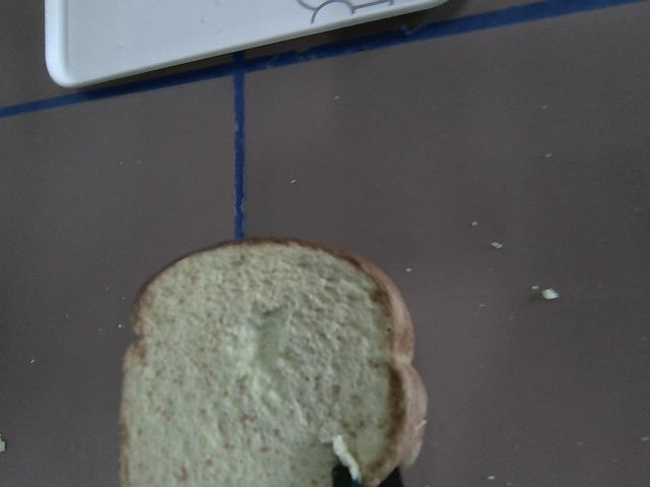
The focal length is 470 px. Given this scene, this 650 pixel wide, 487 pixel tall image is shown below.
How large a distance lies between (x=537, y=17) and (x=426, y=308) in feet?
0.574

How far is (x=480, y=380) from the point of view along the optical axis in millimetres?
269

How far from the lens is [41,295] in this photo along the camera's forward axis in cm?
41.8

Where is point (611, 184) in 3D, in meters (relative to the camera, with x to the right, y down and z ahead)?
(0.147, -0.030, 0.242)

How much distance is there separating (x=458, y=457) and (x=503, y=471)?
2.5cm

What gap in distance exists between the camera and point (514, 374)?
26.1 cm

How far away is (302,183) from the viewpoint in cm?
31.5

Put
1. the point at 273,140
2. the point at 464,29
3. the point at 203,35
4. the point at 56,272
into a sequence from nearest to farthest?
1. the point at 464,29
2. the point at 273,140
3. the point at 203,35
4. the point at 56,272

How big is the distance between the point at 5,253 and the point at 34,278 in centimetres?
4.6

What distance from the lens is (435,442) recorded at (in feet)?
0.917

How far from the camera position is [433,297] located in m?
0.280

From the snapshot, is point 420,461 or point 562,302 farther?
point 420,461

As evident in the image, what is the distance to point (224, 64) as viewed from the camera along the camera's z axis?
0.340 m

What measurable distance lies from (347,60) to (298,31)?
0.139ft

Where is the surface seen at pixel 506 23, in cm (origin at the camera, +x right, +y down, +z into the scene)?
(10.2, -12.3, 26.5)

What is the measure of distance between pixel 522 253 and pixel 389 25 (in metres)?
0.160

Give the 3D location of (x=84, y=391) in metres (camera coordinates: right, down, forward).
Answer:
(-0.203, 0.126, 0.395)

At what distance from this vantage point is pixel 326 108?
1.009ft

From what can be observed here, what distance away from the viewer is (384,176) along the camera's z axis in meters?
0.292

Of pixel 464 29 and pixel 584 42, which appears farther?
pixel 464 29

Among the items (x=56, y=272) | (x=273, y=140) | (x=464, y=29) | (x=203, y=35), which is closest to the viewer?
(x=464, y=29)

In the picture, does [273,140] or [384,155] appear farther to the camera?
[273,140]

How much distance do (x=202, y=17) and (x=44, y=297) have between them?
277mm
